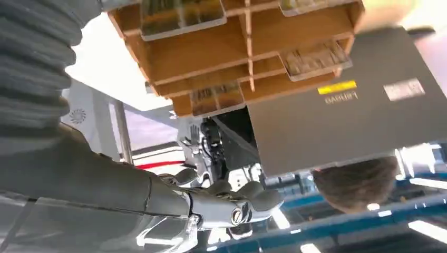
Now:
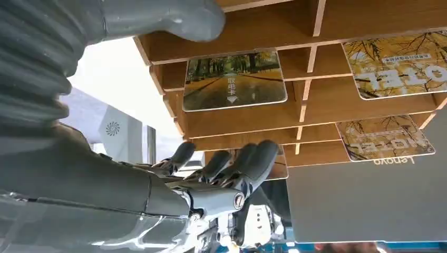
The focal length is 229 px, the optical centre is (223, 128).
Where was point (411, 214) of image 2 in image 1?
[356, 139]
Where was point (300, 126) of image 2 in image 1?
[250, 60]
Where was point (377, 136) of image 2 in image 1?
[310, 58]
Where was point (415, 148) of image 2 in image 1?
[337, 62]
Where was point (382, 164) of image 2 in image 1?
[331, 102]
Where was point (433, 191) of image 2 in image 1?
[372, 118]
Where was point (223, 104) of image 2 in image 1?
[175, 29]
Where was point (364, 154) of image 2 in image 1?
[300, 72]
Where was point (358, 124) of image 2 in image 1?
[296, 51]
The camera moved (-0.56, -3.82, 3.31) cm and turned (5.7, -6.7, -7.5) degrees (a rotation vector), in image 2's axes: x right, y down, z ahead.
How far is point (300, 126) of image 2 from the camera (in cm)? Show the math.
Match in image 1: (250, 60)
Lens distortion: small
Without the rotation = (250, 60) rotated by (-5.7, 6.7, 7.5) degrees = (284, 89)
Parallax in y = 89 - 126 = -37 px
Pixels from centre = 89 - 128 = -39 px
Depth = (focal length * move down - pixels from centre * move ahead) / parallax = (229 * (-3.82) - (-39) * 3.31) / (-37) = (-874.78 - (-129.09)) / (-37) = -745.69 / (-37) = 20.2 cm
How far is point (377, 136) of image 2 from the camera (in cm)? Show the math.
Match in image 1: (310, 58)
Lens distortion: small
Without the rotation = (310, 58) rotated by (-5.7, 6.7, 7.5) degrees = (347, 93)
Parallax in y = 93 - 136 = -43 px
Pixels from centre = 93 - 128 = -35 px
Depth = (focal length * move down - pixels from centre * move ahead) / parallax = (229 * (-3.82) - (-35) * 3.31) / (-43) = (-874.78 - (-115.85)) / (-43) = -758.93 / (-43) = 17.6 cm
